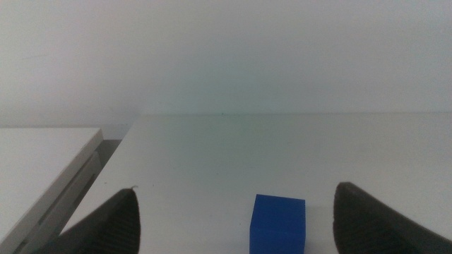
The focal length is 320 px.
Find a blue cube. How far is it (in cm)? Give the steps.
Position in the image: (278, 219)
Endpoints: (251, 223), (305, 225)
Apparent span = √((305 − 251)² + (225 − 223)²) = 54 px
Real span ≈ 4.9 cm
Depth = focal length × real span / apparent span = 320 × 4.9 / 54 = 29.0 cm
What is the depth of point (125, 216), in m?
0.104
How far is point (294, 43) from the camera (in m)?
0.572
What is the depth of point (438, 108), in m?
0.618
